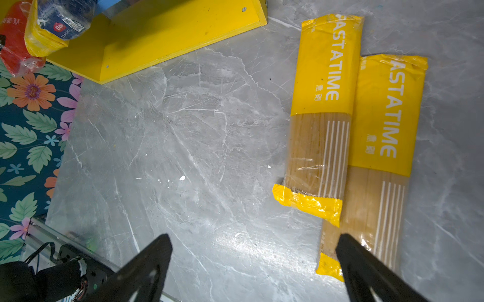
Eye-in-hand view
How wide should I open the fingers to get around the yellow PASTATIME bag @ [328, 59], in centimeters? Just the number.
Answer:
7.7
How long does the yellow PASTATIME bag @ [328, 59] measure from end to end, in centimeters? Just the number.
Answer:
25.8
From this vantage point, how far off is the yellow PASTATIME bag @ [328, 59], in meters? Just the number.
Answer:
0.230
